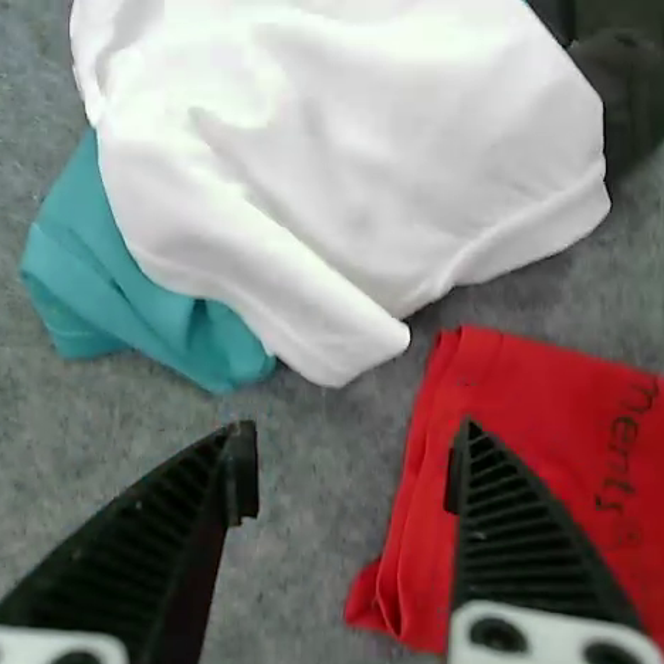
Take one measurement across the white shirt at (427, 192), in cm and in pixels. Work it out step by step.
True span ≈ 18.3 cm
Opposite edges: (108, 192), (606, 192)
Span in the image = 606 - 108 = 498 px
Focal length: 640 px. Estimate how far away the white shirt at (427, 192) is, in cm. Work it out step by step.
Depth = focal length × true span / span in the image = 640 × 18.3 / 498 = 23.5 cm
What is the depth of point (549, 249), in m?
0.256
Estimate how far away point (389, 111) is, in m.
0.226
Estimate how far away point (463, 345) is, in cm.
27.2
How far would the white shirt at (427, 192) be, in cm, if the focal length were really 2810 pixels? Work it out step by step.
Depth = focal length × true span / span in the image = 2810 × 18.3 / 498 = 103.3 cm
